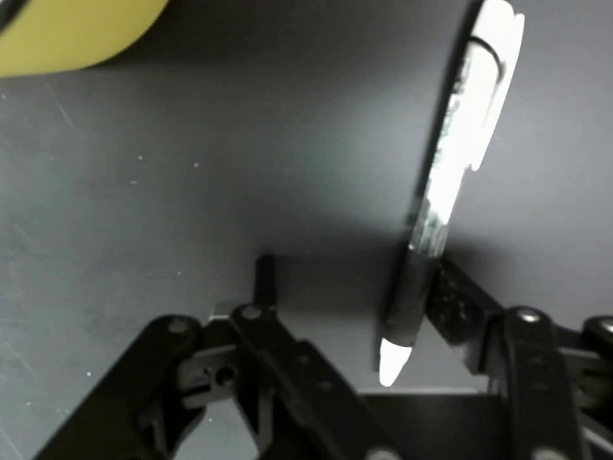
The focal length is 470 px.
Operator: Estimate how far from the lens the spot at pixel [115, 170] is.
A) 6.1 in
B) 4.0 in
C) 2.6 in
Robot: A
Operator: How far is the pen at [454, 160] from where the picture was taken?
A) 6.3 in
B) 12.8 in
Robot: A
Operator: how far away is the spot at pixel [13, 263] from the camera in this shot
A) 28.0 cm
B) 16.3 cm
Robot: B
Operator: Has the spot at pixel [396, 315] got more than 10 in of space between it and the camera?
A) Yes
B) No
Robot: B
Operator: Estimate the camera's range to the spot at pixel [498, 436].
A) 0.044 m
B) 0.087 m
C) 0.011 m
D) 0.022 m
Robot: B
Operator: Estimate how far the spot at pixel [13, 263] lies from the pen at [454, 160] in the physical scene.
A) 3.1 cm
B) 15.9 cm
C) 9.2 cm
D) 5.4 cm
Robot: B
